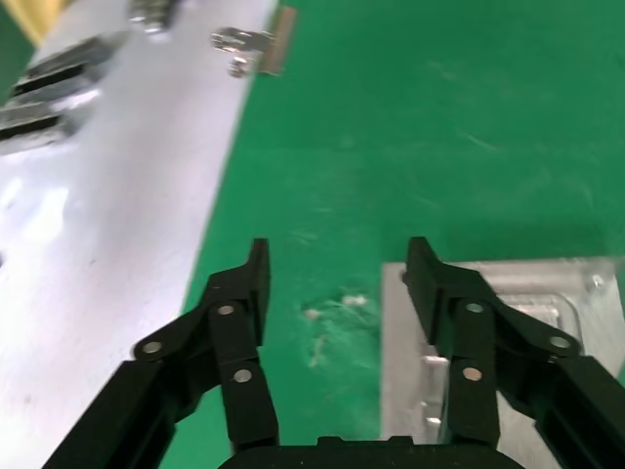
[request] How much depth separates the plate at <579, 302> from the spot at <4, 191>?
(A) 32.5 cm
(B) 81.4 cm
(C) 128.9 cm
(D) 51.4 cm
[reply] A
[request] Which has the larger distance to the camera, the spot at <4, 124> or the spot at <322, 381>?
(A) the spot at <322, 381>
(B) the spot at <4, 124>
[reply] B
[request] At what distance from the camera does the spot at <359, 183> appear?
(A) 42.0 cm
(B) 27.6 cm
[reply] B
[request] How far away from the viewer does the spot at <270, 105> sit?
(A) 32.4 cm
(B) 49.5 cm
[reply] A
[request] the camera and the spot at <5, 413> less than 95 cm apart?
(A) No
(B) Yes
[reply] B
